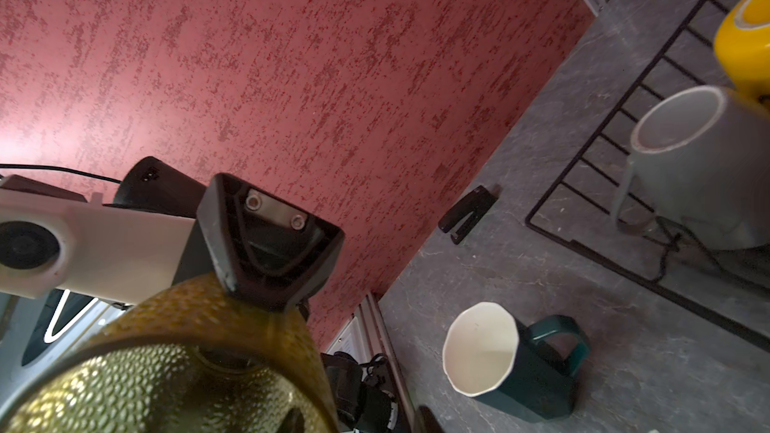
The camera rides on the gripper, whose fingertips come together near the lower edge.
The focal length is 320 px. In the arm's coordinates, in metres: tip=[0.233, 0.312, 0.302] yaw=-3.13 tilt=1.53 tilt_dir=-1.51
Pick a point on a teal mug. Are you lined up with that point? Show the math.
Teal mug: pixel (495, 351)
Spot straight below the gripper: (355, 427)
Gap right in the image ≈ -0.039 m (measured in the arm's xy plane; from this camera angle, the point appears right of the landing spot)
Gap up in the image ≈ 0.178 m
Image right, in the arm's axes = (cos(yaw), sin(yaw)) = (cos(-3.13), sin(-3.13)) = (-1.000, -0.012)
Image up, in the arm's axes = (-sin(yaw), cos(yaw)) = (0.012, -1.000)
Move = gap right × image right + gap up × image up = -0.039 × (-1.000, -0.012) + 0.178 × (0.012, -1.000) = (0.041, -0.178) m
Target = tip + move = (0.233, 0.312) + (0.041, -0.178) = (0.274, 0.134) m
Length of the move = √(0.041² + (-0.178)²) = 0.183 m
Lined up (within 0.02 m)? 0.183 ≥ 0.02, so no
